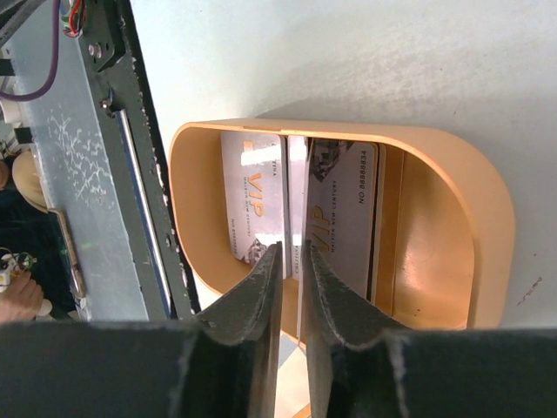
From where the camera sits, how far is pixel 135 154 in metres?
0.381

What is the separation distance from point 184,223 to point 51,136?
1.575 ft

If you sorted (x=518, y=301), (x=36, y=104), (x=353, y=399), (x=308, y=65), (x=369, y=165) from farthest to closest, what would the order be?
(x=36, y=104) → (x=308, y=65) → (x=369, y=165) → (x=518, y=301) → (x=353, y=399)

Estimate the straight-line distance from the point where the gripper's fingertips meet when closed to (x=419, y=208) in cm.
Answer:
5.8

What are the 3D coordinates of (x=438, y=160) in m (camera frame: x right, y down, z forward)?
(0.048, -0.014, 0.110)

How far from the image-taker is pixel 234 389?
0.052m

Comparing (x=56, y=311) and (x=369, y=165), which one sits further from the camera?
(x=56, y=311)

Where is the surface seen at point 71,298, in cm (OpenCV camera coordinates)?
(-53.6, 23.2, 99.6)

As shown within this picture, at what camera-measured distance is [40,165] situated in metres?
0.726

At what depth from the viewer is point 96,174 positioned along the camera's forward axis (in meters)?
0.482

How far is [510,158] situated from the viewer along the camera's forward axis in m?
0.130

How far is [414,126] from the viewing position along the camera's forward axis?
0.143m

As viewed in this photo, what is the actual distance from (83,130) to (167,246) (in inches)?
8.30

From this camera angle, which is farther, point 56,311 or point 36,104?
point 56,311

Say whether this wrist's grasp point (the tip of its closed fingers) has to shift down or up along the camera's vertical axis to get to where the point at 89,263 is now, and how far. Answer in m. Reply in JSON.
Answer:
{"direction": "down", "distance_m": 0.071}

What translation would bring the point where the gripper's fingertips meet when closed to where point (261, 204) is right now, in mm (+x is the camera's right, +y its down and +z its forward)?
(-16, -20, 75)

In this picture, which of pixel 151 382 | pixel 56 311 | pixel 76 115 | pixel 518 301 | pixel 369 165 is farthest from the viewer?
pixel 56 311

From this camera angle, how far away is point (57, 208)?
2.289ft

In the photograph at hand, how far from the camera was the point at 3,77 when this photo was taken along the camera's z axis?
710mm

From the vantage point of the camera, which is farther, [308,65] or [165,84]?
[165,84]

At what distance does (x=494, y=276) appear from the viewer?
0.115 meters

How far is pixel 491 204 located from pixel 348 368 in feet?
0.299

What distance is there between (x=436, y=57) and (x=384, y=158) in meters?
0.044

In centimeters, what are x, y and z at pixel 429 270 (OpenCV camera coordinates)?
(6.7, 2.7, 16.3)

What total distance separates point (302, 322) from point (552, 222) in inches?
4.64

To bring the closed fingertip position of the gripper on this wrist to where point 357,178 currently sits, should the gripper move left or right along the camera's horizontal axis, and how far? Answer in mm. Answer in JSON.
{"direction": "right", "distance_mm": 31}

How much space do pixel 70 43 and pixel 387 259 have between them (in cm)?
44.4
